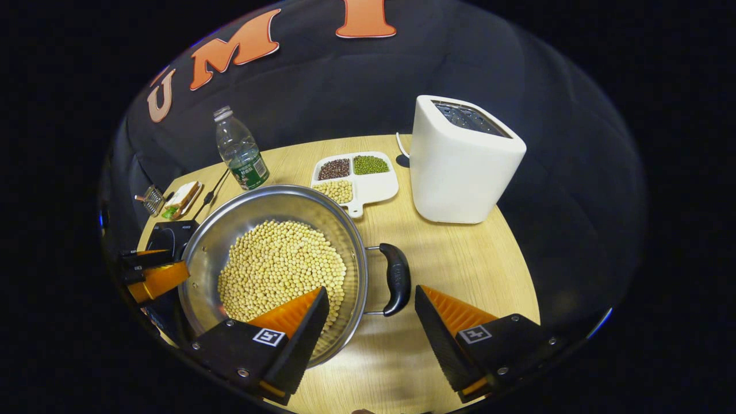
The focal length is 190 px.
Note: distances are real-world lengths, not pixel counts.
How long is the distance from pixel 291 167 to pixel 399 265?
390mm

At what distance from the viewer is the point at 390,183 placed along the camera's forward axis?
0.337 metres

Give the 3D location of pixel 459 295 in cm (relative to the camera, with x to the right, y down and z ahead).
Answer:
(11.7, 12.5, 19.7)

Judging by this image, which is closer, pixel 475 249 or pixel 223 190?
pixel 475 249

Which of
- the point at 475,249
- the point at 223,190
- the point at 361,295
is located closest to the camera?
the point at 361,295

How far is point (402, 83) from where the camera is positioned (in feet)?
1.361

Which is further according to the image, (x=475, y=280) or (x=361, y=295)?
(x=475, y=280)

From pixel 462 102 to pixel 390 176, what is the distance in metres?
0.232

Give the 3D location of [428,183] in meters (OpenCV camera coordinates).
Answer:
(0.079, -0.042, 0.233)

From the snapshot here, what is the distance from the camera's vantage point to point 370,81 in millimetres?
409

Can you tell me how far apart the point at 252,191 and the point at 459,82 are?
2.120 ft

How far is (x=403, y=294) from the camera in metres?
0.142

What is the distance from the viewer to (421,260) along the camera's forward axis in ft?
0.783

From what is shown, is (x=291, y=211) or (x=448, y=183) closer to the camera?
(x=448, y=183)

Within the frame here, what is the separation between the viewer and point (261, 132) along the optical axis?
0.504 metres

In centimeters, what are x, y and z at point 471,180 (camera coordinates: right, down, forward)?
(12.7, -4.4, 20.2)

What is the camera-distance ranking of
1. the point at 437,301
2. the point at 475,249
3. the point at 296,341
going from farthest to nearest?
the point at 475,249 > the point at 437,301 > the point at 296,341

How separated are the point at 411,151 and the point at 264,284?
381mm

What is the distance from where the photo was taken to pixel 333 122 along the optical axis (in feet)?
1.714

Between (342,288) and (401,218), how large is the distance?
156mm

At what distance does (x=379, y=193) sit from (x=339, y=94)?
1.295 feet

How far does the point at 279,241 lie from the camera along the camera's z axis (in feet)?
0.810

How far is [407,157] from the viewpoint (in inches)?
16.45
